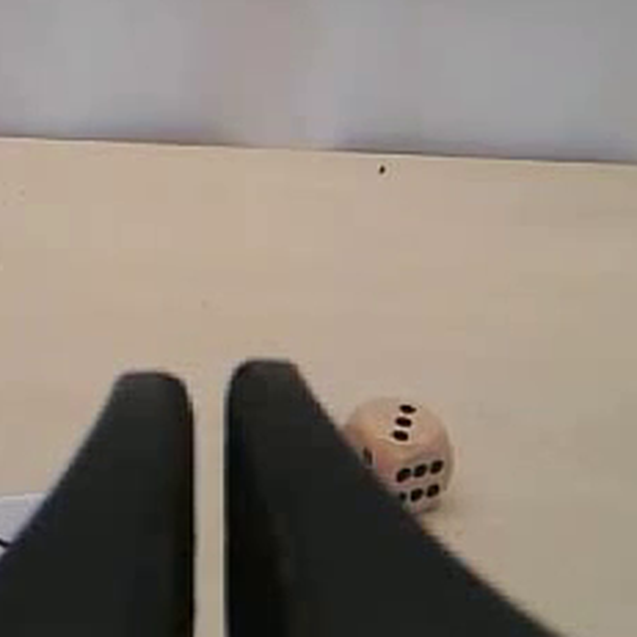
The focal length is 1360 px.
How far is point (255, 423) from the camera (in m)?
0.102
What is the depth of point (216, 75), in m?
0.713
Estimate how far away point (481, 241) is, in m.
0.638
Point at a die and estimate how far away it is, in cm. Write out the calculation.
Location: (398, 456)
Edge pixels: (365, 405), (447, 487)
Size in the image = √((447 - 365)² + (487 - 405)²) = 116 px
Physical size ≈ 3.7 cm
Depth = focal length · physical size / size in the image = 1360 · 3.7 / 116 = 43.4 cm
